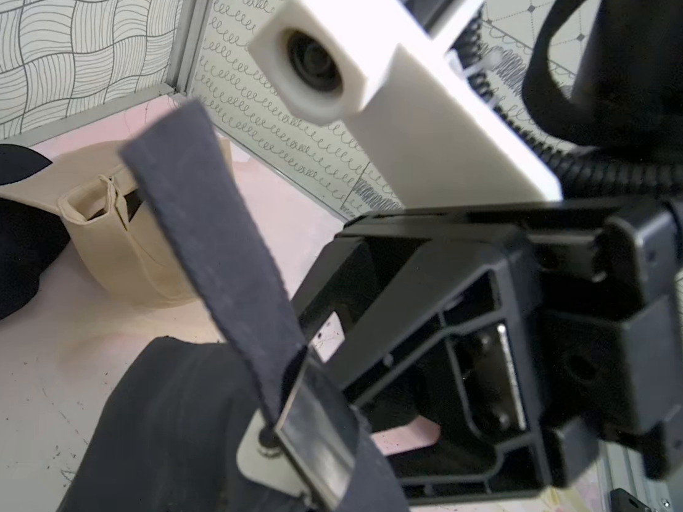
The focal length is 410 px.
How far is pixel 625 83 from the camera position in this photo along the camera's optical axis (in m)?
0.150

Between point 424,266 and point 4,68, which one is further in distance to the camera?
point 4,68

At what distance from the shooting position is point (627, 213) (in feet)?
0.361

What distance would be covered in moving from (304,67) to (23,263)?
294 mm

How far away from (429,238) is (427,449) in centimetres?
5.6

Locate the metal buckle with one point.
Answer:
(310, 440)

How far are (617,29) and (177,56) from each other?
653mm

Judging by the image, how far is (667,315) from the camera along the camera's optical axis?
0.114 meters

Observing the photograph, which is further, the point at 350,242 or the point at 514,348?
the point at 350,242

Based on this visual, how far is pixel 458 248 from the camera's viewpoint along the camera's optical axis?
0.374ft

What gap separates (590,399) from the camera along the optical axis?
0.400 feet

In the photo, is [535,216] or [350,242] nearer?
[535,216]

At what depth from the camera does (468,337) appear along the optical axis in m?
0.115

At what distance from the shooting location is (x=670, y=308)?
0.115 metres

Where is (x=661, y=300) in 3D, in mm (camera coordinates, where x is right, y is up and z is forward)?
(69, -10, 112)

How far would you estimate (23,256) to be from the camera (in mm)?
278

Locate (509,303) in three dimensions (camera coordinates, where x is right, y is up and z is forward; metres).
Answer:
(0.038, -0.011, 0.109)
